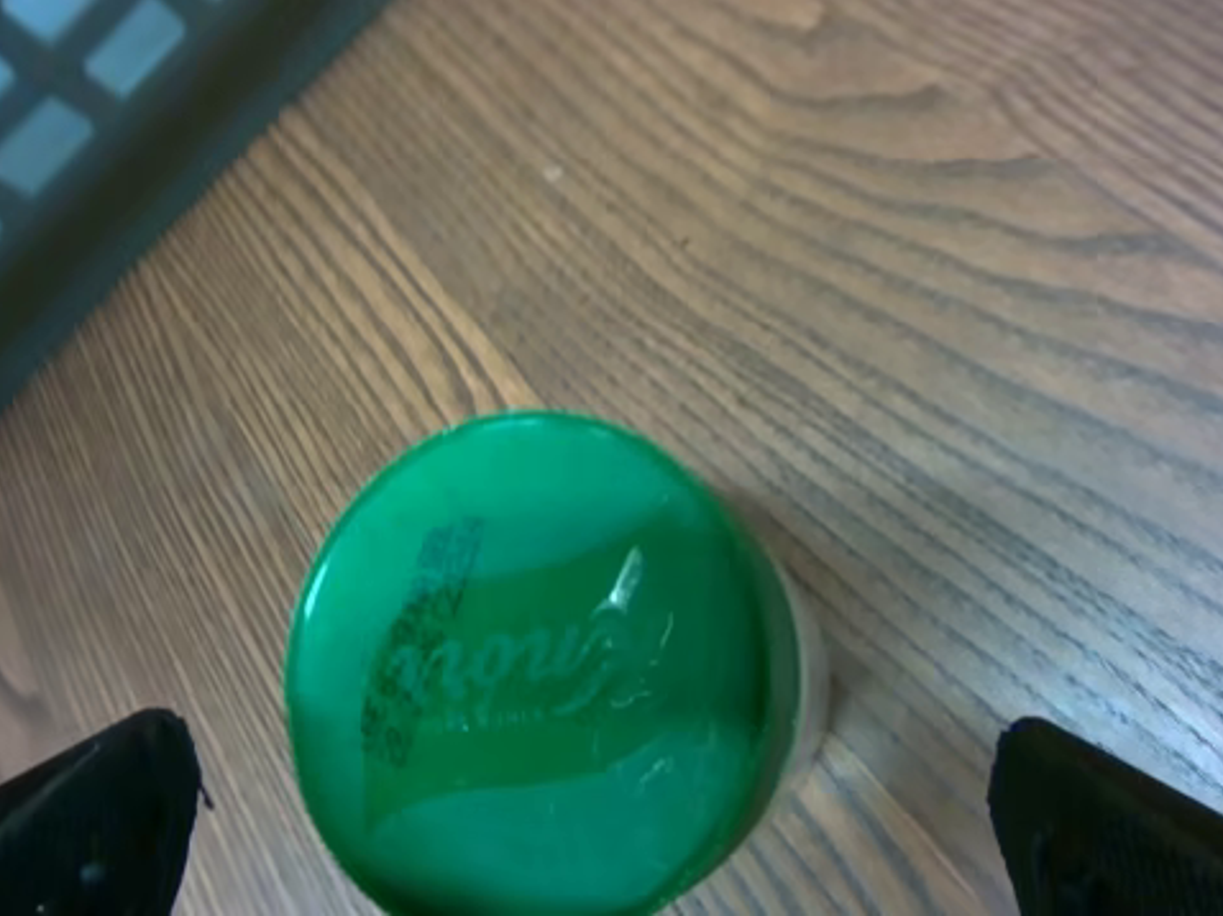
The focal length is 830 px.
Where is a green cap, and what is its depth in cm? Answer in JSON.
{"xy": [546, 656], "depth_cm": 9.9}
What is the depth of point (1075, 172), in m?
0.181
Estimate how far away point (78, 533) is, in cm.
24.5
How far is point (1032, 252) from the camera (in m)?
0.179
